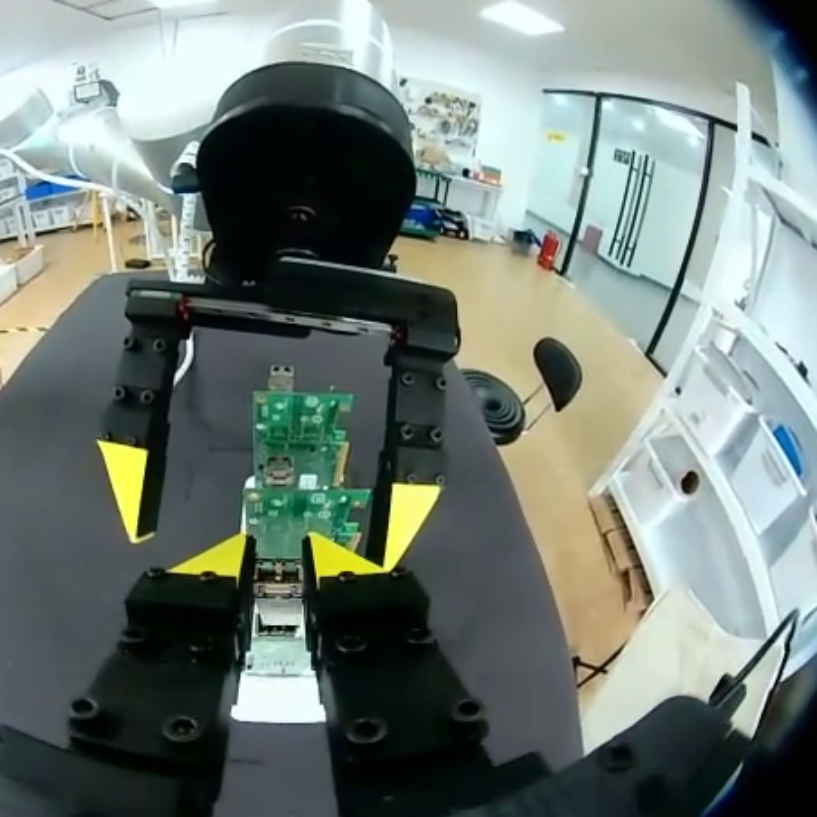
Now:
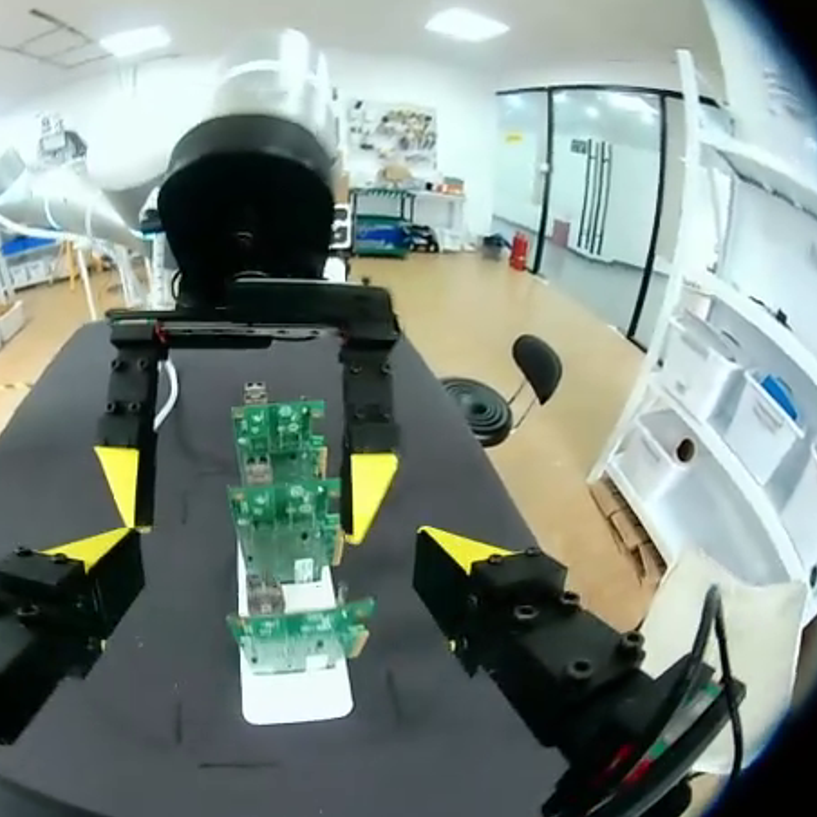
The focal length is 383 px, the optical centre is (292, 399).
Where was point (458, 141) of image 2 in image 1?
[499, 132]
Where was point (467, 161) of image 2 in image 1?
[506, 153]
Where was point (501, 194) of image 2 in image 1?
[537, 191]
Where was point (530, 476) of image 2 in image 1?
[534, 481]
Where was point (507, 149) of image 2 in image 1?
[548, 147]
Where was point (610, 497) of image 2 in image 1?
[608, 515]
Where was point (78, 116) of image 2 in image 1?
[115, 67]
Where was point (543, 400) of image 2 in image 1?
[558, 407]
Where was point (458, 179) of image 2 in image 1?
[496, 170]
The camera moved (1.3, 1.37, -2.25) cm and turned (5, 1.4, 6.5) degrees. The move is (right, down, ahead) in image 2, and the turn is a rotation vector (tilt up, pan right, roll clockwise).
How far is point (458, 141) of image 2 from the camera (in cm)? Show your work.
In image 1: (499, 132)
Lens distortion: too large to triangulate
Depth by eye ≈ 328.1 cm
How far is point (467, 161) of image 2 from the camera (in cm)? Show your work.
In image 1: (506, 153)
Lens distortion: too large to triangulate
Depth by eye ≈ 343.0 cm
